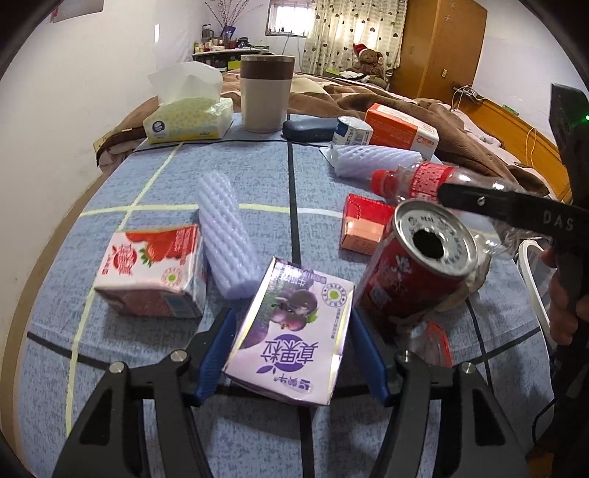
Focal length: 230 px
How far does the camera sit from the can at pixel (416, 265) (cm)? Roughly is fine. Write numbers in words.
Eight centimetres.
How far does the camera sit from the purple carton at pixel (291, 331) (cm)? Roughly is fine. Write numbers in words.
Ten centimetres.
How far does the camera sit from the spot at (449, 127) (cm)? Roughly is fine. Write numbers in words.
Fifty-four centimetres.
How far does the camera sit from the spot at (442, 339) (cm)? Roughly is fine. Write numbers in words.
Ten centimetres.
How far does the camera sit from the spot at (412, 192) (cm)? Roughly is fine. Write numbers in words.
Sixteen centimetres.
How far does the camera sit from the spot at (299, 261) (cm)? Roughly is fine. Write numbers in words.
Seventeen centimetres.
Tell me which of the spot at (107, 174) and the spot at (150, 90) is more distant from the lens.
The spot at (150, 90).
